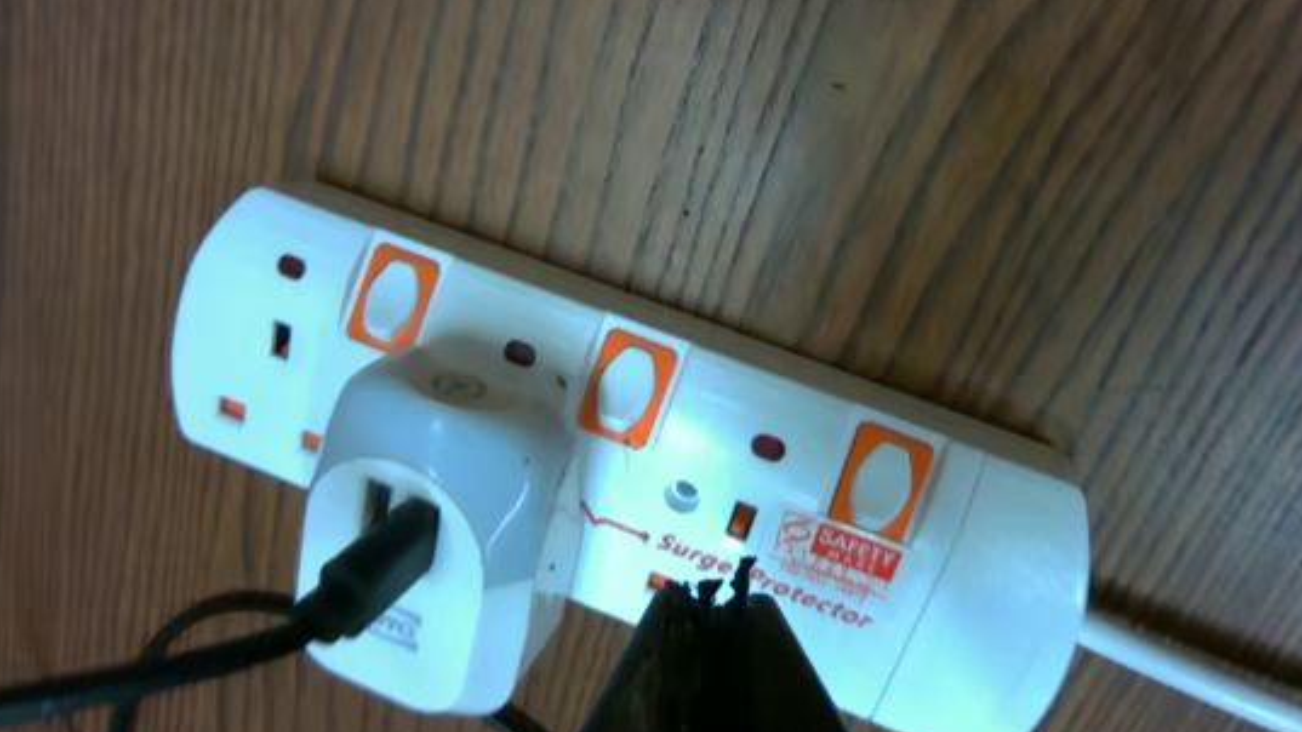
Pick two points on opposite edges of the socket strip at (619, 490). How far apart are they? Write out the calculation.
True span ≈ 6.8 cm
Opposite edges: (578, 602), (685, 316)
Span in the image = √((685 − 578)² + (602 − 316)²) = 305 px
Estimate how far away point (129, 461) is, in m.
0.22
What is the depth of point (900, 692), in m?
0.16
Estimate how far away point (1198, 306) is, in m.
0.16
